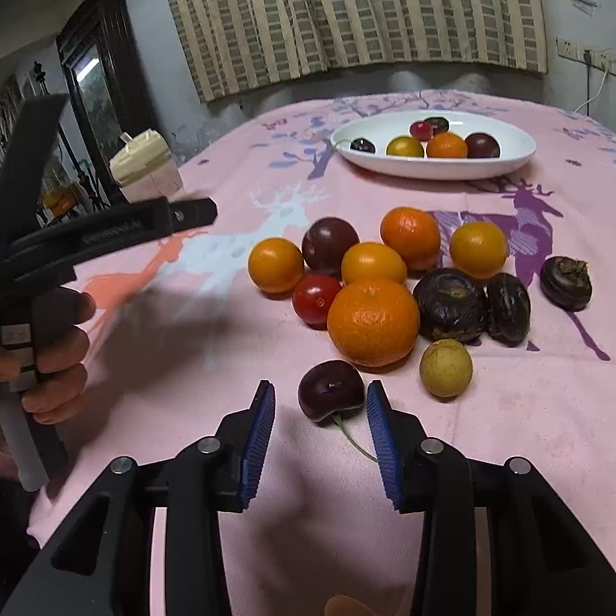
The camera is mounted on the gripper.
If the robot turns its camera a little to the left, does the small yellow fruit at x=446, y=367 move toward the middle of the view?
no

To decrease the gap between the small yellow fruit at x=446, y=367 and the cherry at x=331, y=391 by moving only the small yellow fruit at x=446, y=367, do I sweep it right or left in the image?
left

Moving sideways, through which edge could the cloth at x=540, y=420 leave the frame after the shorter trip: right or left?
right

